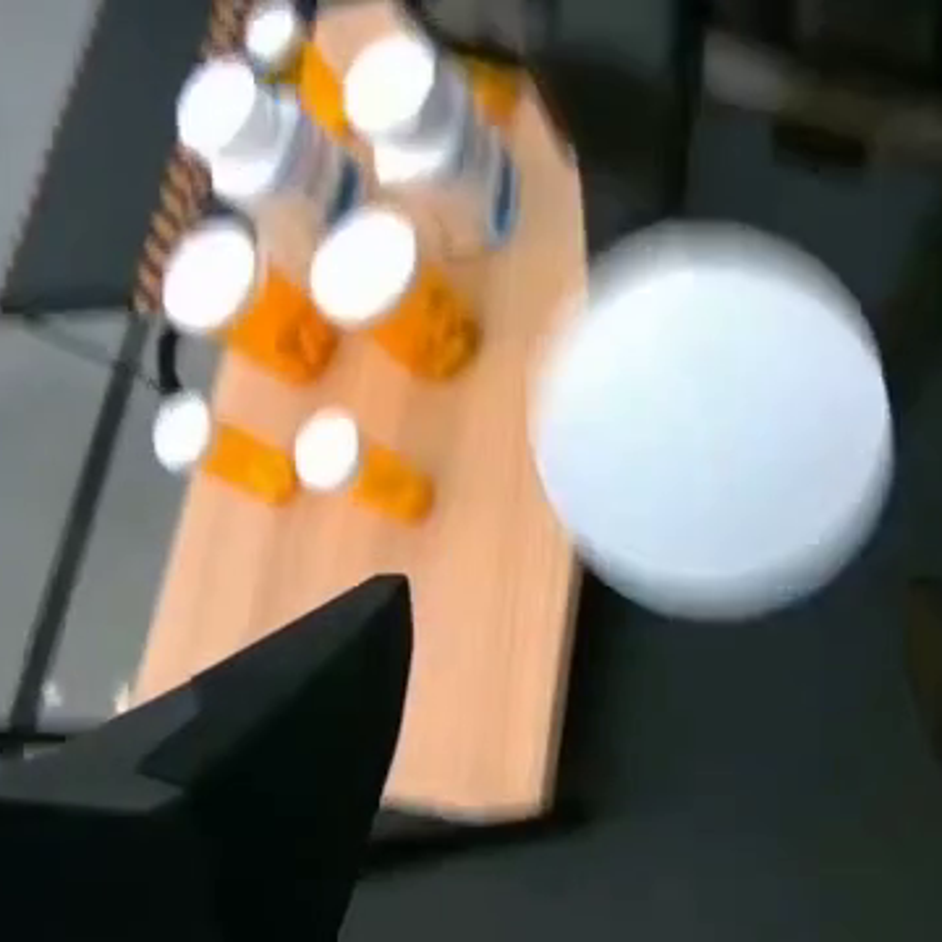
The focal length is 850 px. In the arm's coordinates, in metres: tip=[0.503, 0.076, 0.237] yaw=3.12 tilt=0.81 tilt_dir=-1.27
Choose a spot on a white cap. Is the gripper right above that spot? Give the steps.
White cap: pixel (210, 276)
Spot straight below the gripper: (799, 767)
Gap right in the image ≈ -0.199 m
Gap up in the image ≈ 0.181 m
Image right, in the arm's axes = (cos(yaw), sin(yaw)) = (cos(3.12), sin(3.12)) = (-1.000, 0.022)
Image up, in the arm's axes = (-sin(yaw), cos(yaw)) = (-0.022, -1.000)
Move = gap right * image right + gap up * image up = -0.199 * (-1.000, 0.022) + 0.181 * (-0.022, -1.000) = (0.195, -0.185) m
New position = tip + move = (0.503, 0.076) + (0.195, -0.185) = (0.698, -0.109) m
Length of the move = sqrt(0.195^2 + (-0.185)^2) = 0.269 m
Lined up (within 0.02 m)? 0.269 >= 0.02, so no
